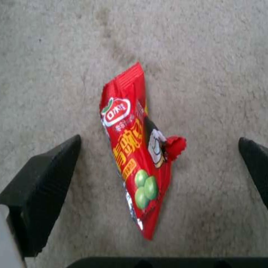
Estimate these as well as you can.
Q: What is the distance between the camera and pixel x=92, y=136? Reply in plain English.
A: The camera sees pixel x=92, y=136 at a depth of 0.142 meters.
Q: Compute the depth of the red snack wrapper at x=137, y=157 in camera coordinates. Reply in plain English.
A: Relative to the camera, the red snack wrapper at x=137, y=157 sits at a depth of 0.120 meters.
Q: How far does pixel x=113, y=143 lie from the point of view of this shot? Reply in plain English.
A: The picture puts pixel x=113, y=143 at a depth of 0.127 meters.
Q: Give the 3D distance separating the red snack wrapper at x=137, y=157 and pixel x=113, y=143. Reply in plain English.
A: The distance of the red snack wrapper at x=137, y=157 from pixel x=113, y=143 is about 0.019 meters.
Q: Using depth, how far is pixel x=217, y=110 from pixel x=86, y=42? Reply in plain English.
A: The distance separating pixel x=217, y=110 and pixel x=86, y=42 is roughly 0.117 meters.
